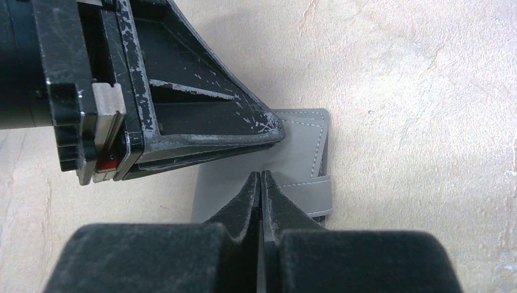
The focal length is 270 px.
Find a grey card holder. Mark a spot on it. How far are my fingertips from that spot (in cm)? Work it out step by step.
Where the fingertips would meet: pixel (260, 178), depth ≈ 15.0 cm
Grey card holder: pixel (295, 159), depth ≈ 15.1 cm
Forward = object depth - fingertip depth = 15.1 - 15.0 = 0.1 cm
Right of the fingertips ≈ 2.0 cm
Down from the fingertips ≈ -1.1 cm
Straight-line distance = sqrt(forward^2 + right^2 + down^2) = sqrt(0.1^2 + 2.0^2 + (-1.1)^2) = 2.3 cm
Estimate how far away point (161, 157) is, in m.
0.095
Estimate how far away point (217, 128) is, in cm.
10.9
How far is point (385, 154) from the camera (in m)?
0.142
